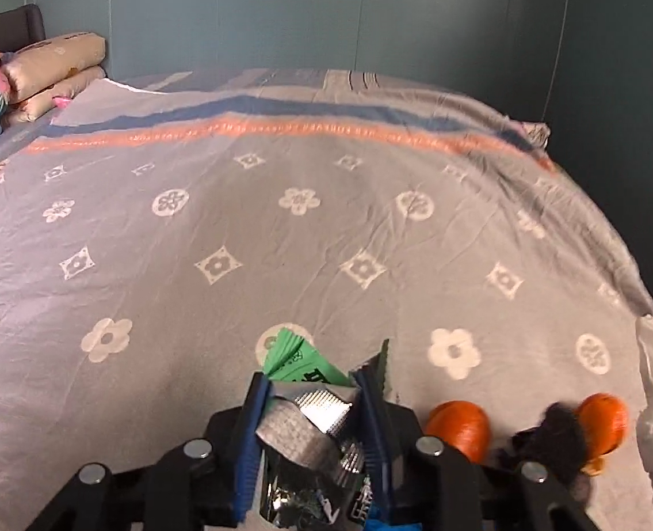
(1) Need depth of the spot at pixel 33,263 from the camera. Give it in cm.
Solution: Estimated at 29.1 centimetres.
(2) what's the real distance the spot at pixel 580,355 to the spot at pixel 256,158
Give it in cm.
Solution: Somewhere around 45.2 centimetres.
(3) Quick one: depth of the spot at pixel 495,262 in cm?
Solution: About 34.5 centimetres from the camera.
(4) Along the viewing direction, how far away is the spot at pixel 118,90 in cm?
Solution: 66.9 centimetres.
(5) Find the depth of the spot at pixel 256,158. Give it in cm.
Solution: It's 46.5 centimetres away.
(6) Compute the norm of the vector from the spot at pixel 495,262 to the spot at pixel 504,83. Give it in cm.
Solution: Best guess: 133.8 centimetres.
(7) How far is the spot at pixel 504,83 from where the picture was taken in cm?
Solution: The spot at pixel 504,83 sits about 124.7 centimetres away.
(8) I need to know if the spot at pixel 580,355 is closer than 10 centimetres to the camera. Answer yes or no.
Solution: no
